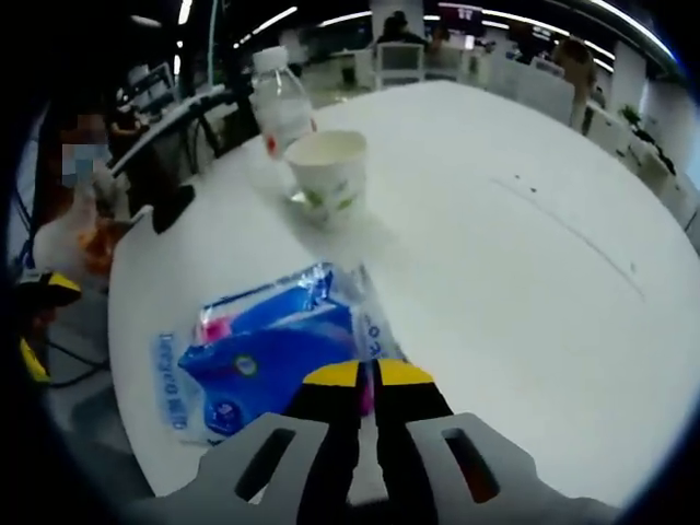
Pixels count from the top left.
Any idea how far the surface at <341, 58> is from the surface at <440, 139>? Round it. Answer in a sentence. The segment joining the surface at <341, 58> and the surface at <440, 139> has a length of 446cm.
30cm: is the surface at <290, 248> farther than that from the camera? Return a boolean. false
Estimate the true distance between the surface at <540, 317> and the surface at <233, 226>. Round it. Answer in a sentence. The actual distance between the surface at <540, 317> and the surface at <233, 226> is close to 33cm.
